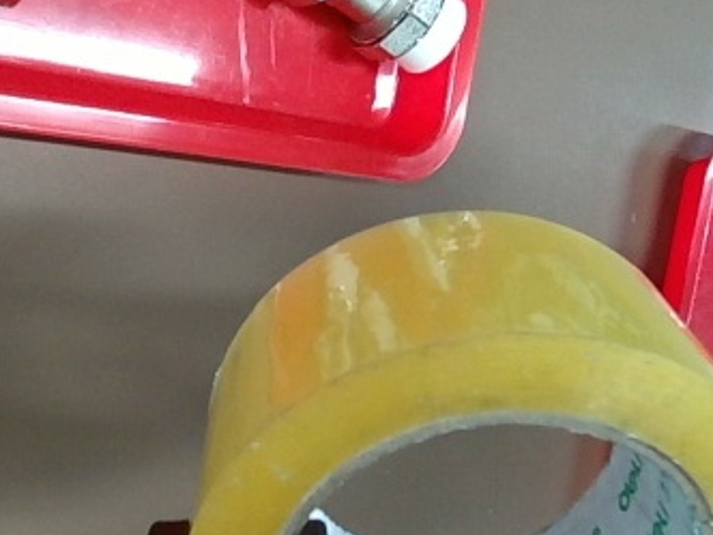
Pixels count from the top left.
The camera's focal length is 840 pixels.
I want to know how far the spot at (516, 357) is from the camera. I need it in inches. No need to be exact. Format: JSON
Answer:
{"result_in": 5}
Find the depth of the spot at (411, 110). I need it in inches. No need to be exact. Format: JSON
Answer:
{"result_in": 17}
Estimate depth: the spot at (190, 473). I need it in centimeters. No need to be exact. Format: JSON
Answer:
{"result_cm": 40}
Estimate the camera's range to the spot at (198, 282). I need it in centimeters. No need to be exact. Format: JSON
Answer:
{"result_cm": 38}
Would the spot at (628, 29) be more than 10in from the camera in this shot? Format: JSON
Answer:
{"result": true}
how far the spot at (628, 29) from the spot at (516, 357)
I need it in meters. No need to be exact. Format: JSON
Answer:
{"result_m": 0.45}
